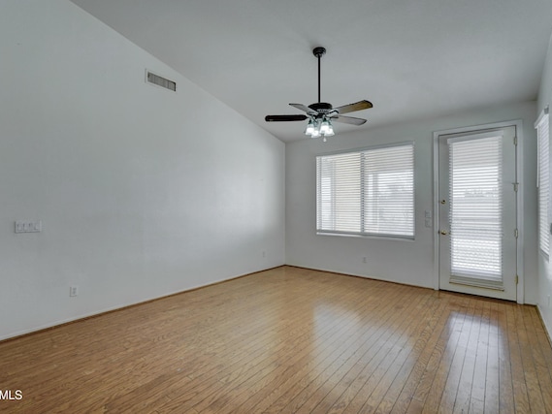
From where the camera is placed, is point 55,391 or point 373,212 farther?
point 373,212

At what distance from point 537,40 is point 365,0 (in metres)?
1.79

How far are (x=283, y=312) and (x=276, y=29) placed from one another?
339cm

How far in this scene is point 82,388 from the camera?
2.16 m

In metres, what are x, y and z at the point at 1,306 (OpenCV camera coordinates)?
(-2.79, 1.02, 2.89)

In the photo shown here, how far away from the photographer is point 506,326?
347 centimetres

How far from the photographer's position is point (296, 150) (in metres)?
6.64

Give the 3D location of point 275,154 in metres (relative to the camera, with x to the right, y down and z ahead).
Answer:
(-0.03, -1.16, 6.55)

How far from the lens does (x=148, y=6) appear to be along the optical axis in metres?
3.27

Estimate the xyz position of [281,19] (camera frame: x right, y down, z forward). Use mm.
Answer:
(57, -1988, 3157)

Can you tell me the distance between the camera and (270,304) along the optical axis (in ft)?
13.6

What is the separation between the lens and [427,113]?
479 centimetres

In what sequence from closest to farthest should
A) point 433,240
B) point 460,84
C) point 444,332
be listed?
1. point 444,332
2. point 460,84
3. point 433,240

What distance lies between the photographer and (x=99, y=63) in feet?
12.0

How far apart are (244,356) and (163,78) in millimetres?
3925

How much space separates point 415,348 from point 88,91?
4622 millimetres

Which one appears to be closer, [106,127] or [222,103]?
[106,127]

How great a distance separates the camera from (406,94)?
429 centimetres

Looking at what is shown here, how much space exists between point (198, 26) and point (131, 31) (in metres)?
0.99

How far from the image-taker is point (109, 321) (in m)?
3.45

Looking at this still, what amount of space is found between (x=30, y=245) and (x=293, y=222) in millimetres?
4724

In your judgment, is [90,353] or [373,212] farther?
[373,212]

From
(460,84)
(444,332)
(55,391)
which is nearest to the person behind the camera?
(55,391)
